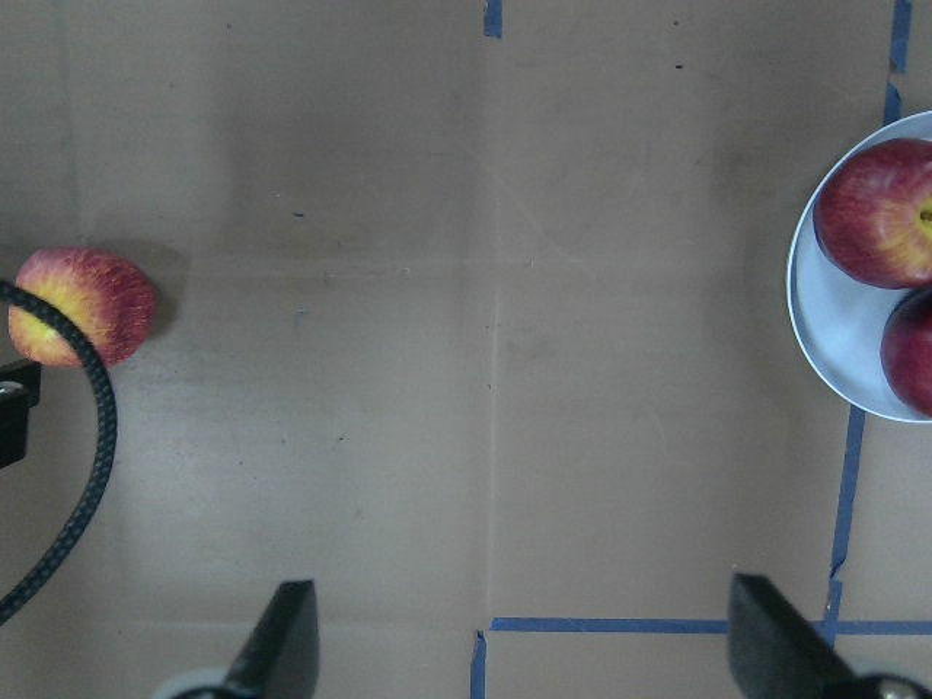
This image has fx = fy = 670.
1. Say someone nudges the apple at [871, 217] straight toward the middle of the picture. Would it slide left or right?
left
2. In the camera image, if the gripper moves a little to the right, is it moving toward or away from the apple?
toward
